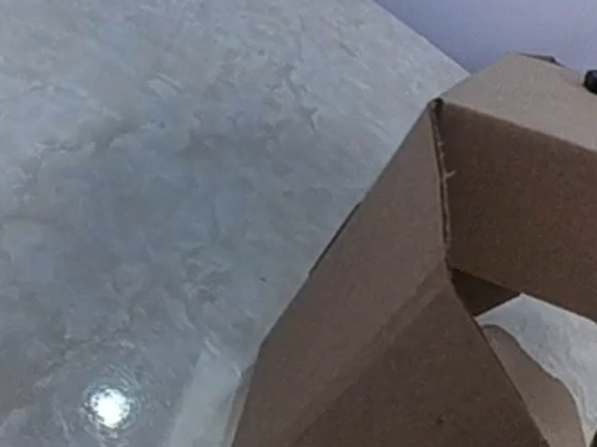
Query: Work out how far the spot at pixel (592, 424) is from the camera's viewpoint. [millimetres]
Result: About 311 millimetres.
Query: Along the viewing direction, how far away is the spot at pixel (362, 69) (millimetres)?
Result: About 486 millimetres.
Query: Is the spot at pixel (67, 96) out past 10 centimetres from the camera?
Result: Yes.
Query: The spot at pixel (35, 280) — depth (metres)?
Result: About 0.202 metres.
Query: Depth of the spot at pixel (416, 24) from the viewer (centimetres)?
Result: About 71.0 centimetres.
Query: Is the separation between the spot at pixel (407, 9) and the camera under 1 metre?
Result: Yes.
